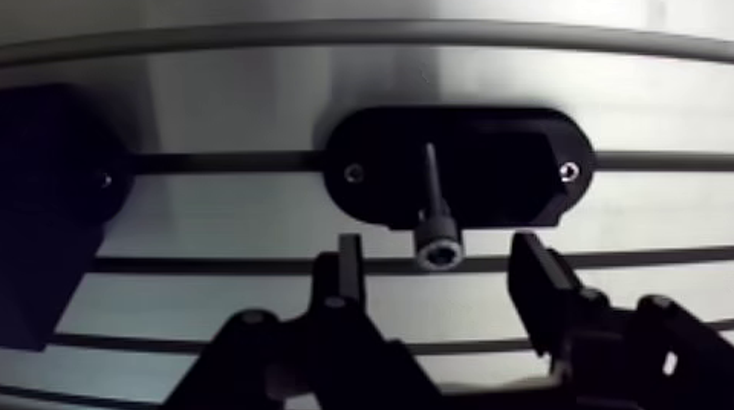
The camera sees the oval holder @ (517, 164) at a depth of 21.3 cm.
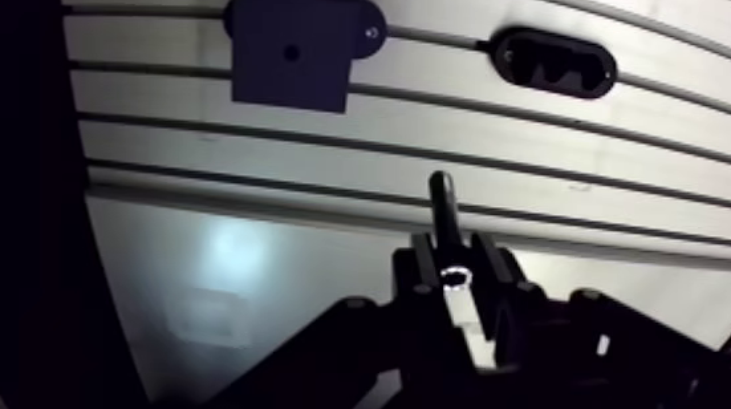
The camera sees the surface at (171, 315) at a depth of 53.8 cm.
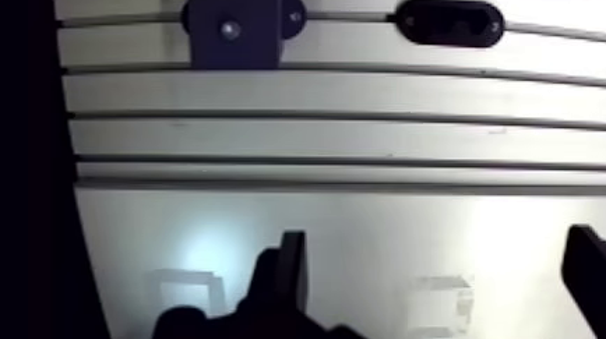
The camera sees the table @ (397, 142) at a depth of 54.2 cm.
